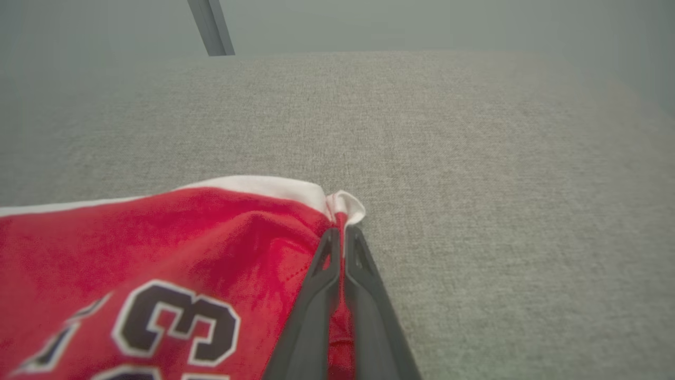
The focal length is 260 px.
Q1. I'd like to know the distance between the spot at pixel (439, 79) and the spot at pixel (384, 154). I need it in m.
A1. 0.096

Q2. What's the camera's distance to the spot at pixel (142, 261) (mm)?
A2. 93

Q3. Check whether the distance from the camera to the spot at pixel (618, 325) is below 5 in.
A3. Yes

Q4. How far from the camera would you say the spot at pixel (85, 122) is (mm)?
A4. 148

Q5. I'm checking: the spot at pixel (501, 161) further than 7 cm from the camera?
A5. Yes

